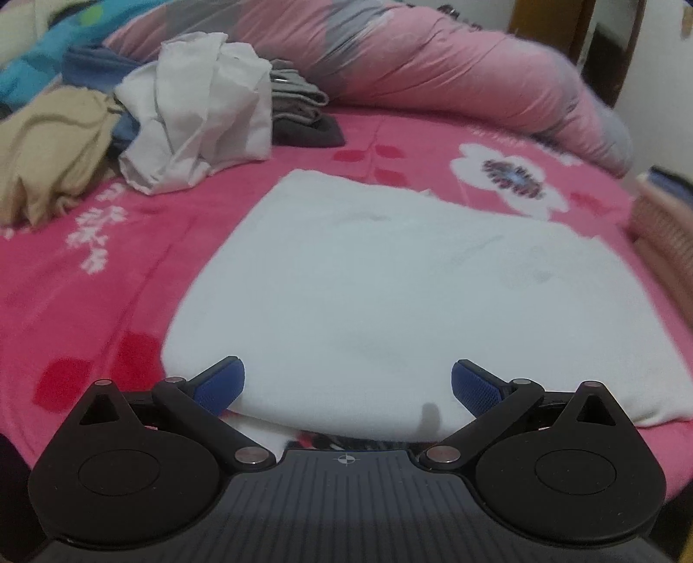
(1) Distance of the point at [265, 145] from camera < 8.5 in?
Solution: no
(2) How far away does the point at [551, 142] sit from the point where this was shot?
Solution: about 28.2 in
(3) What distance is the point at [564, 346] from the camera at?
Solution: about 8.5 in
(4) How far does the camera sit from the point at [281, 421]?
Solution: about 6.4 in
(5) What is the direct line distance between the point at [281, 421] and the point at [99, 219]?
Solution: about 11.1 in
